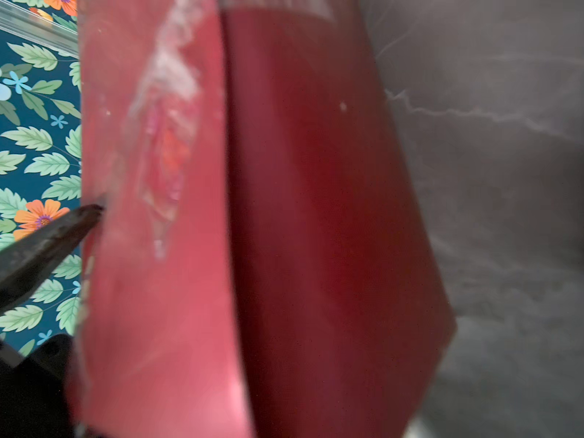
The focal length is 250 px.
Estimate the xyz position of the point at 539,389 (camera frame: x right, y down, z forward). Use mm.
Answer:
(66, 43, 68)

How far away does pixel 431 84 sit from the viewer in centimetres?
8.5

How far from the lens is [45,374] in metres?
0.114

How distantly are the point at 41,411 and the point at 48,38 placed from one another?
71.7cm

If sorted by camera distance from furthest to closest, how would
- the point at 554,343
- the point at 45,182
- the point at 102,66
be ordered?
the point at 45,182 → the point at 102,66 → the point at 554,343

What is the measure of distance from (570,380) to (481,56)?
87mm

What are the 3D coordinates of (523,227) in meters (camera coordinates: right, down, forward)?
(0.065, 0.002, 0.070)

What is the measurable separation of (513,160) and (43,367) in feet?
0.666

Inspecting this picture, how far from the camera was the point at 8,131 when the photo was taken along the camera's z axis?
0.470 meters

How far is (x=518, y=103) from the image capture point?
0.231 ft

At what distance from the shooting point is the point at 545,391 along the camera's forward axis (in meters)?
0.067

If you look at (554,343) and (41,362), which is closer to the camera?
(554,343)

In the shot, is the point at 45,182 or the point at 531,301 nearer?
the point at 531,301

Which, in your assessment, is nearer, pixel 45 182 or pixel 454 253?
pixel 454 253

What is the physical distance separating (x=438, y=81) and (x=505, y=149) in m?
0.030

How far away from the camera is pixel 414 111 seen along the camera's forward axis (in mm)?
89

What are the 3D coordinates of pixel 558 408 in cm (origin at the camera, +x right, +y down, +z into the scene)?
(6.8, 4.6, 6.5)

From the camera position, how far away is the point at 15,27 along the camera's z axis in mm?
468

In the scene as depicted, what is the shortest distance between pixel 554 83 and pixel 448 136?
2.6 centimetres

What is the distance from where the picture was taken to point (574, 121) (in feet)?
0.208

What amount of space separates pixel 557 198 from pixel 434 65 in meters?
0.053

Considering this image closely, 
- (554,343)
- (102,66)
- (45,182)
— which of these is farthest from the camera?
(45,182)

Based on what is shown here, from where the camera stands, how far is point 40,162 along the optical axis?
19.75 inches
